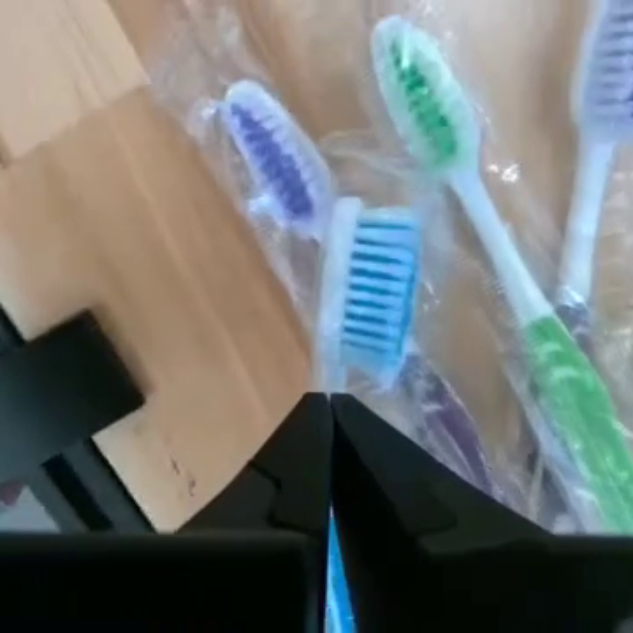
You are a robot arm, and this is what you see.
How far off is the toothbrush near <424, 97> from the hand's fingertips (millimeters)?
approximately 64 millimeters

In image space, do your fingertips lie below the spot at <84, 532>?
no

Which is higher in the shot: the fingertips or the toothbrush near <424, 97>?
the toothbrush near <424, 97>

